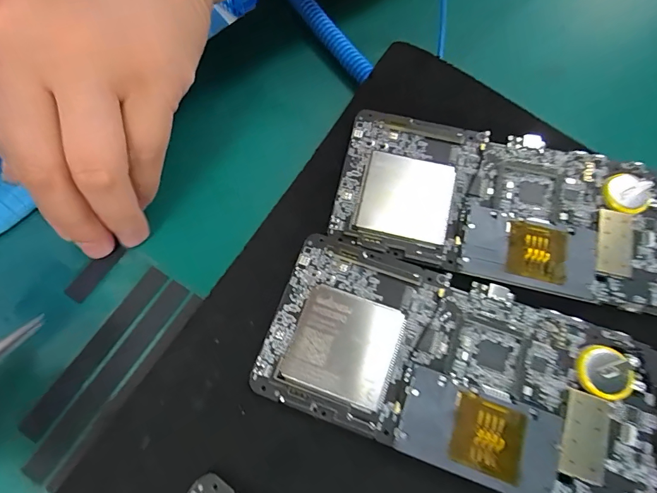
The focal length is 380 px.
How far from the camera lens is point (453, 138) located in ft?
0.62

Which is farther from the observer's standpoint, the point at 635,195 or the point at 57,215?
the point at 635,195

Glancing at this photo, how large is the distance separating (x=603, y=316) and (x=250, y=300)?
5.99 inches

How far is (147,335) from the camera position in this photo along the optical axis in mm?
172

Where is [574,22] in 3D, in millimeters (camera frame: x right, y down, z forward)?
(479, -436, 738)

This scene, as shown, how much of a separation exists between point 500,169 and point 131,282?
0.18 metres

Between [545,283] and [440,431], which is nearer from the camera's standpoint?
[440,431]

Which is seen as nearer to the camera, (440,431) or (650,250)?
(440,431)

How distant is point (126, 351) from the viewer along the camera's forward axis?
16.8cm

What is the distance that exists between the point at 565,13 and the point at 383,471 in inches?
36.99

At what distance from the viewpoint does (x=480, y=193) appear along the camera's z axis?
0.591 ft

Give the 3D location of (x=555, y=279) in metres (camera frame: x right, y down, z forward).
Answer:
(0.099, 0.014, 0.165)

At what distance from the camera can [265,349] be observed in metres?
0.16

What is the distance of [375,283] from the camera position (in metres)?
0.17

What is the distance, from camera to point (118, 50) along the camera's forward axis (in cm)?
12.6

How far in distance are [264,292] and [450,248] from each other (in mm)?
87

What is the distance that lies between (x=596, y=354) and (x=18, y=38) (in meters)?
0.23

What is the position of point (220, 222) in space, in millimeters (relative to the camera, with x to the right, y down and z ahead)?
(-54, -12, 191)

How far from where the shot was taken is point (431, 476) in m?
0.14

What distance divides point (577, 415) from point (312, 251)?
122 millimetres

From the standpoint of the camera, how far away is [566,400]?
0.15 metres
